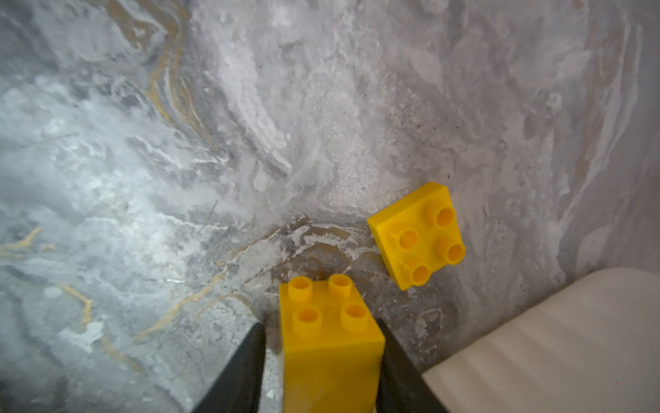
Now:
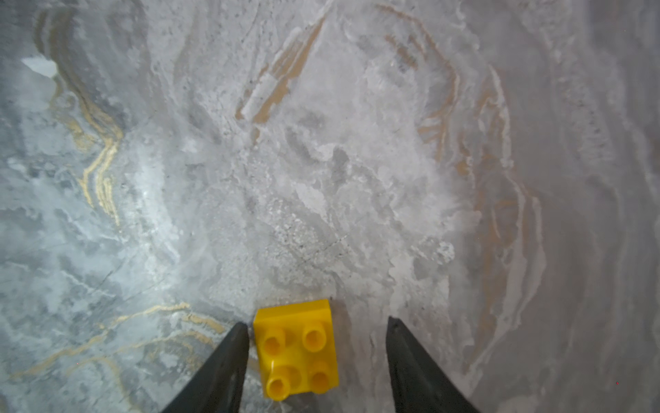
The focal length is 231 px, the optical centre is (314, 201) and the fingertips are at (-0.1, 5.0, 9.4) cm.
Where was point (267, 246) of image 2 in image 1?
[384, 133]
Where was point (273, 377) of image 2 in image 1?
[414, 265]
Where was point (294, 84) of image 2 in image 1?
out of view
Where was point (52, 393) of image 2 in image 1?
[185, 341]
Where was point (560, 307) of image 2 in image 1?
[642, 138]
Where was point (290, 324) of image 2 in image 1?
[417, 211]
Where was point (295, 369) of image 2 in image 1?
[430, 250]
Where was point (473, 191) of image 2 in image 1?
[585, 27]
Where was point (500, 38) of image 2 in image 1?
out of view
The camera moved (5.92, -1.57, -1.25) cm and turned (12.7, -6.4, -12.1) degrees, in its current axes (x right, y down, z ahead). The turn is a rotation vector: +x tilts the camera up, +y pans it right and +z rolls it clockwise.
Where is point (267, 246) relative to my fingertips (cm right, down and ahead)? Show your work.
Match in image 1: (384, 133)
Lens distortion: small
Without the rotation = (384, 133) rotated by (-12.7, 6.4, 12.1) degrees = (418, 203)
Shift in x = 418 - 267 = 151 px
Pixels from centre = 418 - 314 = 104 px
Depth = (focal length * move right - pixels from centre * move ahead) / shift = (231 * 5.92 - 104 * (-1.25)) / 151 = (1367.52 - (-130)) / 151 = 1497.52 / 151 = 9.9 cm
Right of the camera = (x - centre x) * depth / focal length = (267 - 314) * 9.9 / 231 = -2.0 cm
Down from the camera = (y - centre y) * depth / focal length = (246 - 201) * 9.9 / 231 = 1.9 cm
Offset = (right, down, depth) - fingertips = (-2.0, 1.9, 9.9) - (-0.1, 5.0, 9.4) = (-1.9, -3.1, 0.5) cm
Is that point where the fingertips would close? no
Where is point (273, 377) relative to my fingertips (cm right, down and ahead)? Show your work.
Match in image 1: (414, 265)
Lens distortion: small
Without the rotation = (414, 265) rotated by (-12.7, 6.4, 12.1) degrees = (435, 357)
Shift in x = 435 - 273 = 162 px
Pixels from centre = 435 - 314 = 121 px
Depth = (focal length * move right - pixels from centre * move ahead) / shift = (231 * 5.92 - 121 * (-1.25)) / 162 = (1367.52 - (-151.25)) / 162 = 1518.77 / 162 = 9.4 cm
Right of the camera ≈ -1.6 cm
Down from the camera ≈ 6.7 cm
Offset = (right, down, depth) - fingertips = (-1.6, 6.7, 9.4) - (-0.1, 5.0, 9.4) = (-1.5, 1.7, 0.0) cm
Is that point where the fingertips would close? maybe
